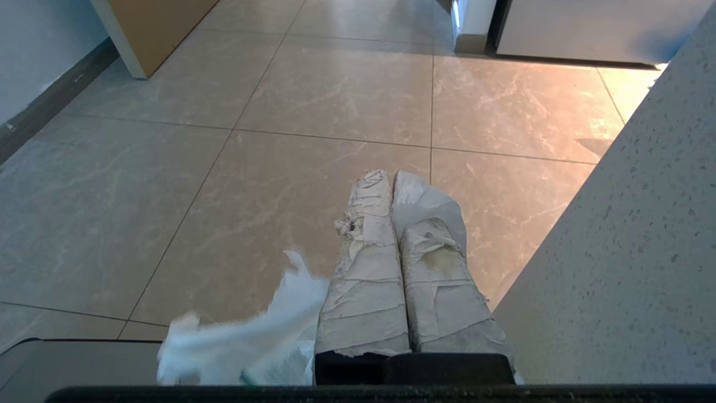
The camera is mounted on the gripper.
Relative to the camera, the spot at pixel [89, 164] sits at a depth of 1.057 meters.
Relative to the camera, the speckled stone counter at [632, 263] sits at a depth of 0.239 meters.
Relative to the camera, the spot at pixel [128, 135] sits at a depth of 1.138 meters.
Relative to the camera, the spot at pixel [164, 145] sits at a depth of 1.108 meters.
